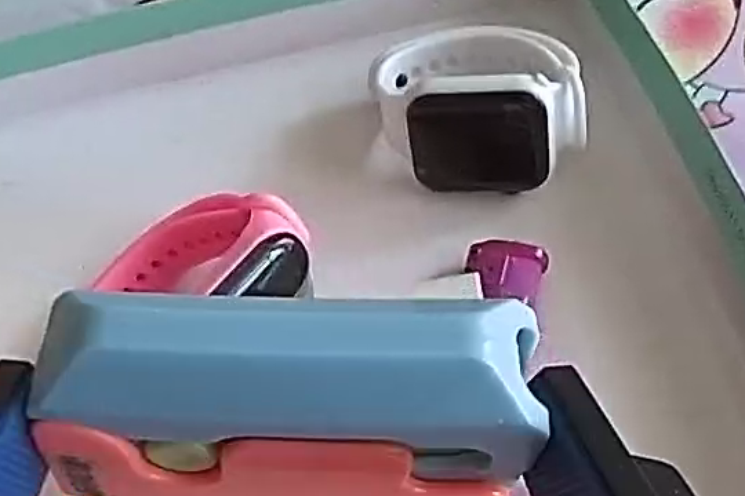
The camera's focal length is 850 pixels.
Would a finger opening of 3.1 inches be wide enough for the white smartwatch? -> yes
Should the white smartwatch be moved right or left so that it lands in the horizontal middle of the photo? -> left
